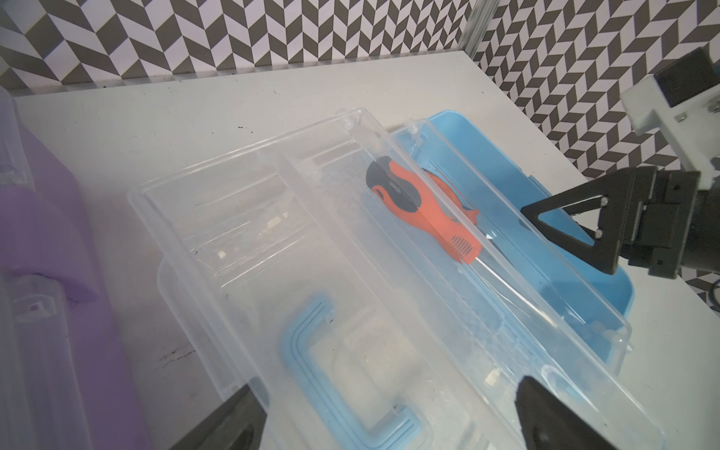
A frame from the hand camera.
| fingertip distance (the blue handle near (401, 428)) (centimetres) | 14.8 |
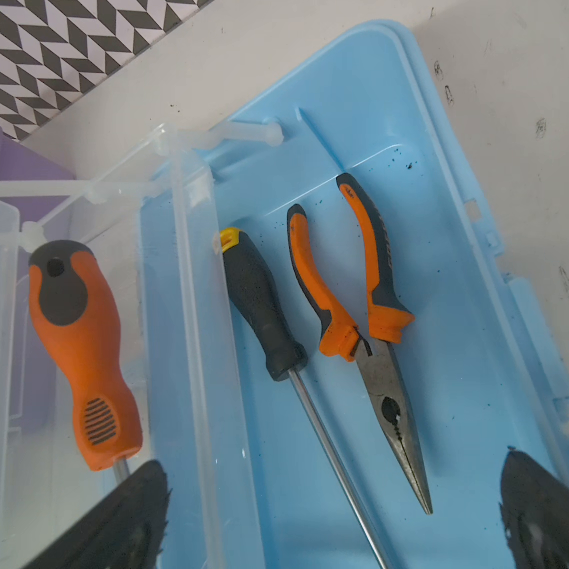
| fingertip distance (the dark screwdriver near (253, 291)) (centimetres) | 12.0 |
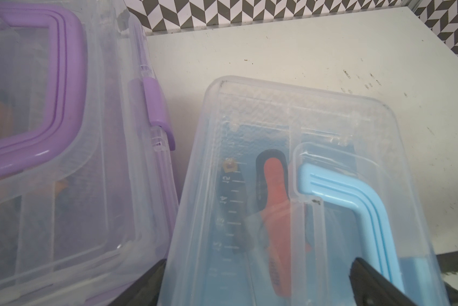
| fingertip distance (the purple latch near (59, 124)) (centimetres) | 12.1 |
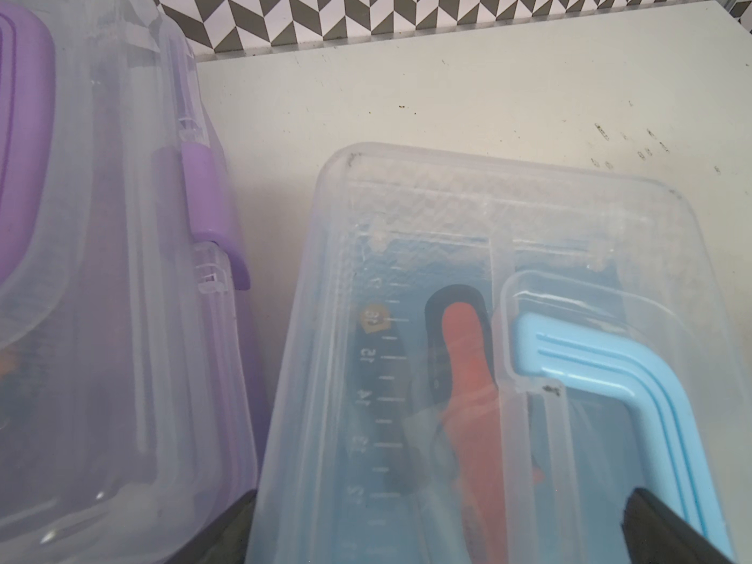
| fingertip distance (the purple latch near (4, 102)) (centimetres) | 17.3 |
